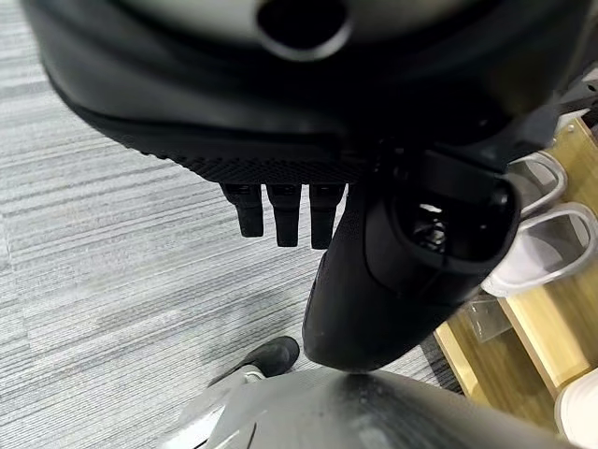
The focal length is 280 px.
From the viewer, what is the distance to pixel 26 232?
1.645ft

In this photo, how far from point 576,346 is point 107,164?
0.809 metres

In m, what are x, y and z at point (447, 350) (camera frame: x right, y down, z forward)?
(0.263, 0.226, 0.556)

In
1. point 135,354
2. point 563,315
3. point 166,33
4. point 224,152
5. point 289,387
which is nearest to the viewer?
point 166,33

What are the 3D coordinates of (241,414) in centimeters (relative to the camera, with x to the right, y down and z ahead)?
(-3.0, 7.7, 12.1)

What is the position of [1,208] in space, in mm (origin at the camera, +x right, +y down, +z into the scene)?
(-559, -48, 501)

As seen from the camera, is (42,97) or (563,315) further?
(42,97)

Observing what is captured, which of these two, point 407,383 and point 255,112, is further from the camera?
point 407,383

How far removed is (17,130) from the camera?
53.9 centimetres

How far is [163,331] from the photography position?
51.0 cm

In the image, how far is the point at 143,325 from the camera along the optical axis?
19.93 inches

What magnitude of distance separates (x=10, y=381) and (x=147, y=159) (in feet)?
1.439

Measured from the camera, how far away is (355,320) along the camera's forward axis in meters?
0.062

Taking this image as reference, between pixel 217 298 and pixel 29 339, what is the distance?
0.989 feet

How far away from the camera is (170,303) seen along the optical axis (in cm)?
52.3

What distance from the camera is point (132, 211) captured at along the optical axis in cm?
55.1

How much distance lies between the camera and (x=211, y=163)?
0.229 feet

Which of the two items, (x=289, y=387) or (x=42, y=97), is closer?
(x=289, y=387)

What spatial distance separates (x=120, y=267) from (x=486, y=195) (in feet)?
2.003

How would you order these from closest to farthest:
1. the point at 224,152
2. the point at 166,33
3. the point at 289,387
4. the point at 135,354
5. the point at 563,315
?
the point at 166,33
the point at 224,152
the point at 289,387
the point at 563,315
the point at 135,354

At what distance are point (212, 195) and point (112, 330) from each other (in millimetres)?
301

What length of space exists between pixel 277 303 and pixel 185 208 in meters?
0.267

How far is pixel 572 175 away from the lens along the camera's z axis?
37.9cm
